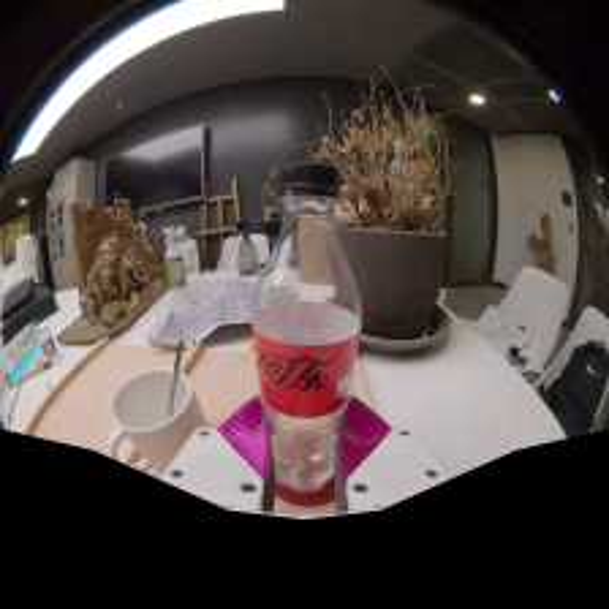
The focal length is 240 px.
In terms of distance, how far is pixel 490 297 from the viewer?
258.6 centimetres

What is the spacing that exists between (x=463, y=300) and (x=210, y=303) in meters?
2.97

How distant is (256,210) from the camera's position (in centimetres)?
225.6

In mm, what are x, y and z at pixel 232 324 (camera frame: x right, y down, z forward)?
(-161, 48, 504)

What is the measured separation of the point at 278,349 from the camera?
0.309 feet

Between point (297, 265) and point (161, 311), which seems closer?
point (297, 265)

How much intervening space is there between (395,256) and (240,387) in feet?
0.95

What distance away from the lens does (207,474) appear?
2.46 inches

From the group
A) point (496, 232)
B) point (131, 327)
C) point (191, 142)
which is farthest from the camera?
point (496, 232)

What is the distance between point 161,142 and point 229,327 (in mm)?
2614

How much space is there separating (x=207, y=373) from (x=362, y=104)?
9.629 ft

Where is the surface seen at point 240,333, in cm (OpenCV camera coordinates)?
(-13.3, 6.1, 46.9)

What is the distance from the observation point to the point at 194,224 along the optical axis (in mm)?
2223

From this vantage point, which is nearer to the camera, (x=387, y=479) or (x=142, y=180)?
(x=387, y=479)

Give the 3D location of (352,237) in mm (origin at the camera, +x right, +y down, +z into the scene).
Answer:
(70, -100, 350)

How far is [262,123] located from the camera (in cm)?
191.6

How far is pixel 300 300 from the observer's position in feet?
0.29

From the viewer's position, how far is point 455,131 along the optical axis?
2.10 metres

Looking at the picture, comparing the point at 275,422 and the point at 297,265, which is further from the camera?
the point at 275,422

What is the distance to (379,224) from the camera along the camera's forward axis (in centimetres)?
40.2

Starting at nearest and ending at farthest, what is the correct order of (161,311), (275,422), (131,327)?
(275,422) → (131,327) → (161,311)

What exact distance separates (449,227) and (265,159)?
2461mm

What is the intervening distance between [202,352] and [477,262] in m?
3.79
